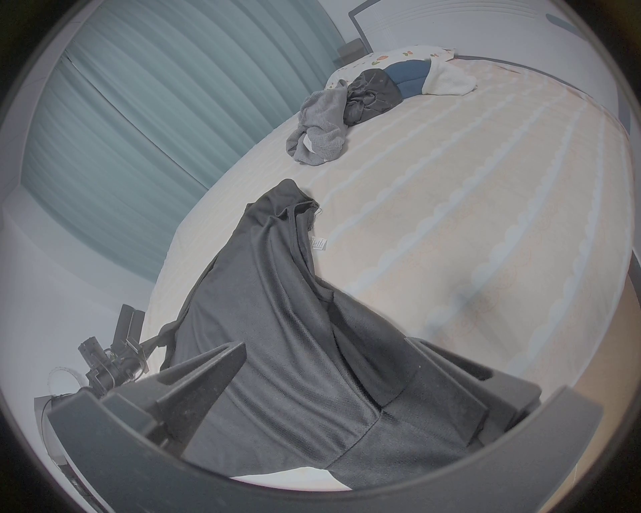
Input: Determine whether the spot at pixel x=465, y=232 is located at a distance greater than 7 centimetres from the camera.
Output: yes
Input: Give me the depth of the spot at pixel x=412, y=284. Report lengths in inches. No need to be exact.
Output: 6 inches
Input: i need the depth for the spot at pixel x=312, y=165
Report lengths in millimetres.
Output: 359 millimetres
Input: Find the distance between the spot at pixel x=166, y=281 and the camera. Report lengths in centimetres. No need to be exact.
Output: 62 centimetres
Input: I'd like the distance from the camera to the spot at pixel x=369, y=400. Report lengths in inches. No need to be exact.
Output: 5 inches
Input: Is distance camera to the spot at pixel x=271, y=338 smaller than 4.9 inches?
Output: no
